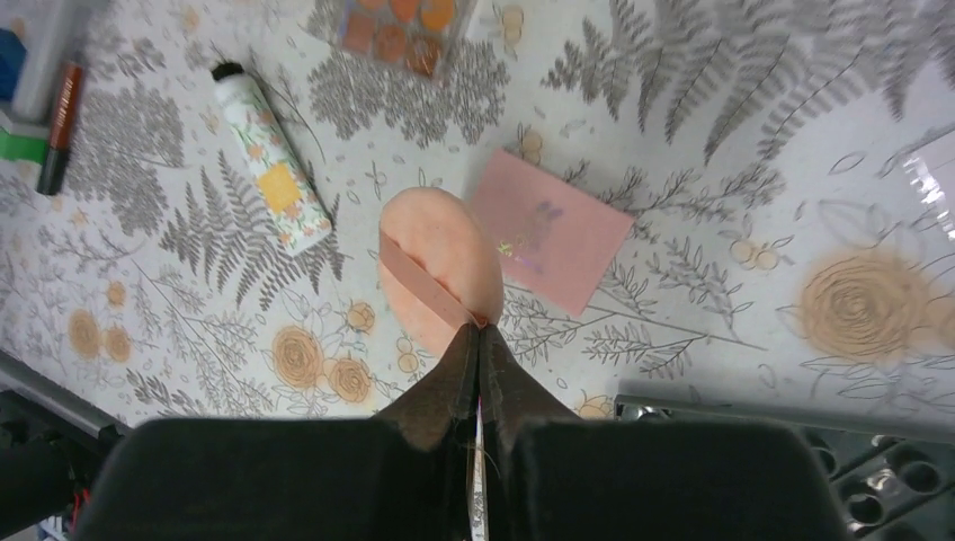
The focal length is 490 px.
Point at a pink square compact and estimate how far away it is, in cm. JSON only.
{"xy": [552, 231], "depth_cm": 22.4}
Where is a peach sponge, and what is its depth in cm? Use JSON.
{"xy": [434, 265], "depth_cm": 15.0}
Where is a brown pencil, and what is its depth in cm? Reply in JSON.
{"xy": [59, 118], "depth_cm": 34.9}
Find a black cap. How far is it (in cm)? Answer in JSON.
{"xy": [228, 70], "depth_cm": 27.7}
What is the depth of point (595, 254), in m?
0.218
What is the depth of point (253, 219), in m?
0.303
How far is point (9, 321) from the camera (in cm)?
42.0
